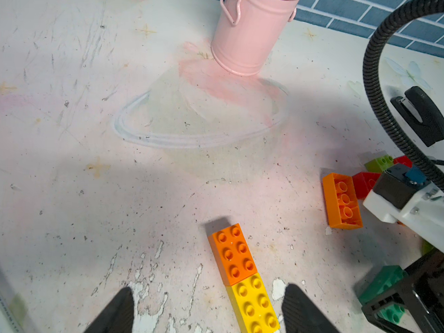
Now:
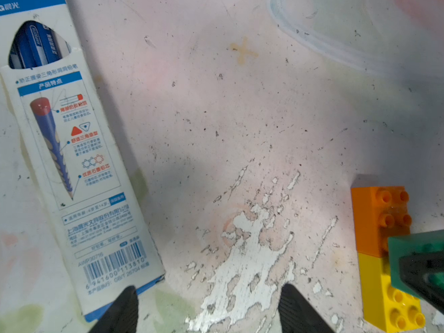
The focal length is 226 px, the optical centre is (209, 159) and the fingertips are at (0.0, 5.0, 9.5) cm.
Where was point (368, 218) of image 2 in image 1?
[219, 257]
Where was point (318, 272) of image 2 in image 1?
[196, 317]
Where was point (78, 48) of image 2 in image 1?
out of view
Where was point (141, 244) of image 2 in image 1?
out of view
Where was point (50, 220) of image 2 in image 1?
out of view
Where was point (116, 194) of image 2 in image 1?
out of view
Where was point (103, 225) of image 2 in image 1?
out of view
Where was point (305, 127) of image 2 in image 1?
[160, 205]
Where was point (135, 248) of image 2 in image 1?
out of view
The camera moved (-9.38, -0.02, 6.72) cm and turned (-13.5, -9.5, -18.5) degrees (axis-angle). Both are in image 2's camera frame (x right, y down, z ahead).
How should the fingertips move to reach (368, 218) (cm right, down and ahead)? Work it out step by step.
In image 1: (219, 257)
Lens distortion: small
With the camera's turn undone = (219, 257) rotated by (13.5, 9.5, 18.5) degrees = (233, 204)
Shift in x = 233 - 368 = -135 px
Pixels from centre = 233 - 209 = 24 px
Depth = (focal length * move right - pixels from centre * move ahead) / shift = (226 * (-9.38) - 24 * 6.72) / (-135) = (-2119.88 - 161.28) / (-135) = -2281.16 / (-135) = 16.9 cm
Right of the camera: about 12.0 cm
Down from the camera: about 4.1 cm
From the fingertips = (right, down, depth) - fingertips = (12.0, 4.1, 16.9) - (0.0, 5.0, 9.5) = (12.0, -0.9, 7.4) cm
Between the fingers? no
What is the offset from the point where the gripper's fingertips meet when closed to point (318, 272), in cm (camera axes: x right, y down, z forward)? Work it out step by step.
In image 1: (196, 317)
Lens distortion: small
With the camera's turn undone = (196, 317) rotated by (13.5, 9.5, 18.5) degrees = (197, 243)
Shift in x = 197 - 318 = -121 px
Pixels from centre = 197 - 209 = -12 px
Depth = (focal length * move right - pixels from centre * move ahead) / shift = (226 * (-9.38) - (-12) * 6.72) / (-121) = (-2119.88 - (-80.64)) / (-121) = -2039.24 / (-121) = 16.9 cm
Right of the camera: about 8.2 cm
Down from the camera: about 7.9 cm
From the fingertips = (right, down, depth) - fingertips = (8.2, 7.9, 16.9) - (0.0, 5.0, 9.5) = (8.2, 2.9, 7.4) cm
Between the fingers? no
